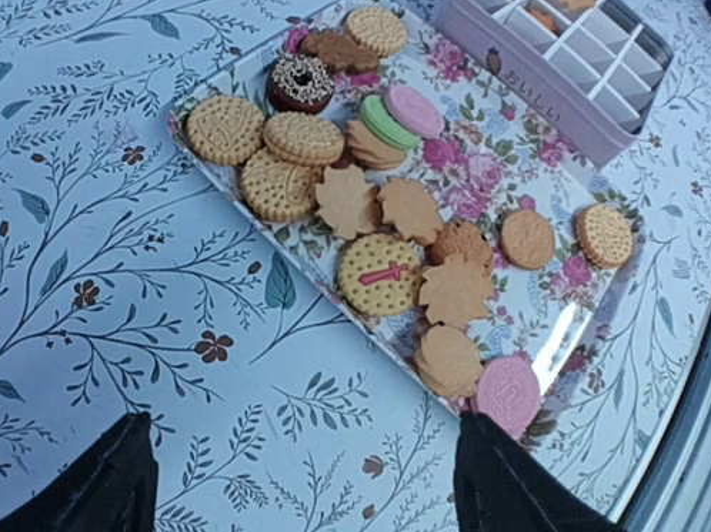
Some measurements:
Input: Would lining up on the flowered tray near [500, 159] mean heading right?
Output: yes
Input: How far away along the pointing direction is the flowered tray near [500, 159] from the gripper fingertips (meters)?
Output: 0.240 meters
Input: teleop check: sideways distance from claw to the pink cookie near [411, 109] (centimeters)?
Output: right 6.8 centimeters
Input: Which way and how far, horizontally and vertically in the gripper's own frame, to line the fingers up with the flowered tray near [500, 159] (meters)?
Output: right 0.136 meters, down 0.029 meters
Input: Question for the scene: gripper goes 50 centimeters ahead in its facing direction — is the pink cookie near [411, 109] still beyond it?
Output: no
